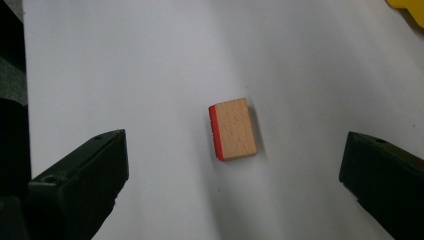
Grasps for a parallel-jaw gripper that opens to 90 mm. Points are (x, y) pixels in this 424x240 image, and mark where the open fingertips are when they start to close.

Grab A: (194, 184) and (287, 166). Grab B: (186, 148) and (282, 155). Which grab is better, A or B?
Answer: B

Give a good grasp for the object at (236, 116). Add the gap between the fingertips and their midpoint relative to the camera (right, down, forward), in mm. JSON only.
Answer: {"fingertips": [[197, 138], [268, 125]], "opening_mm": 48, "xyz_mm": [14, 8, 145]}

